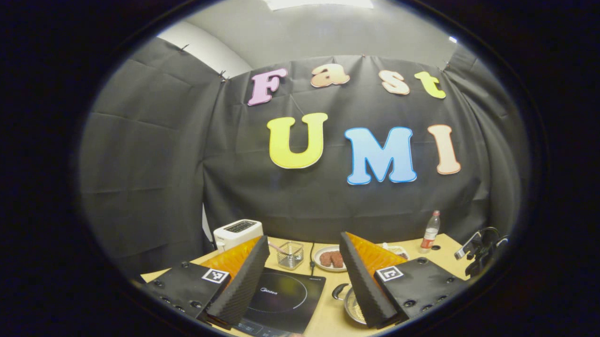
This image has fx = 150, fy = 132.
<question>Is the point at (298, 249) located more distant from the camera compared to the point at (287, 166)?</question>
<answer>no</answer>
<question>Who's farther from the camera here, the point at (237, 88) or the point at (377, 108)?</question>
<answer>the point at (237, 88)</answer>
<question>Which is nearer to us in this shot, the point at (408, 228) or the point at (317, 92)?</question>
<answer>the point at (408, 228)</answer>
<question>Distance, the point at (298, 249) to the point at (287, 166), in cm?</question>
<answer>47.8 centimeters</answer>
<question>is the point at (322, 110) further away than 40 centimeters from cam</question>
<answer>yes</answer>
<question>So how far is the point at (377, 108) from the point at (322, 110), in cm?</question>
<answer>32.0 centimeters</answer>
<question>Please give distance of the point at (317, 92) from the point at (408, 228). Report lengths in cm.</question>
<answer>103.0 centimeters</answer>
